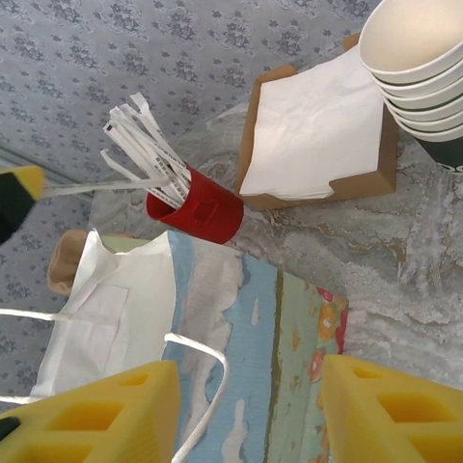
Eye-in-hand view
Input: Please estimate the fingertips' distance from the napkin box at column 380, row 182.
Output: Approximately 37.7 centimetres
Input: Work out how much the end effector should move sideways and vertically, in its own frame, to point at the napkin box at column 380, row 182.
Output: Right 15.3 centimetres and down 5.9 centimetres
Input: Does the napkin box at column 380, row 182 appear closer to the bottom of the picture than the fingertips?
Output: No
